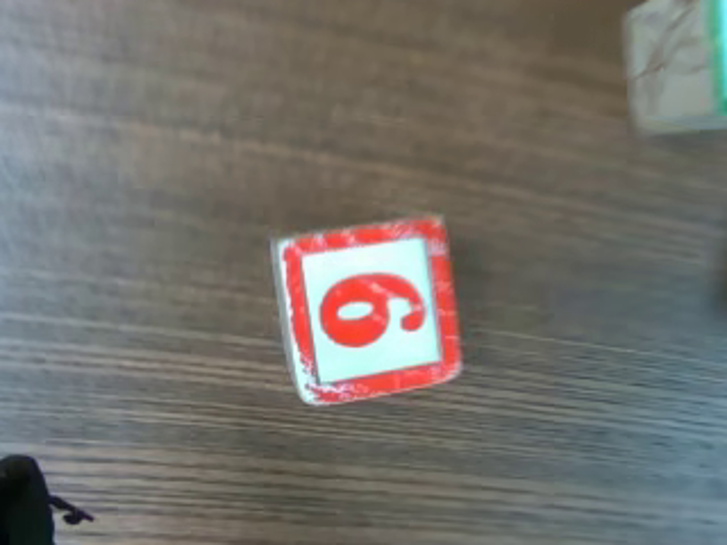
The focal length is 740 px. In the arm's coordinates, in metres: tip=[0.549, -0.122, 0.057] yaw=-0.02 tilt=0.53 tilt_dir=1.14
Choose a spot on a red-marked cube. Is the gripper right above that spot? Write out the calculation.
Red-marked cube: at (366, 280)
Going straight down, the gripper lands at: (333, 393)
Offset right in the image ≈ 0.002 m
Offset up in the image ≈ 0.027 m
Image right, in the arm's axes = (cos(yaw), sin(yaw)) = (cos(-0.02), sin(-0.02)) = (1.000, -0.020)
Image up, in the arm's axes = (-sin(yaw), cos(yaw)) = (0.020, 1.000)
Move = offset right × image right + offset up × image up = 0.002 × (1.000, -0.020) + 0.027 × (0.020, 1.000) = (0.003, 0.027) m
Goal = tip + move = (0.549, -0.122) + (0.003, 0.027) = (0.552, -0.095) m
Distance to move = √(0.003² + 0.027²) = 0.027 m
Lined up (within 0.02 m)? 0.027 ≥ 0.02, so no
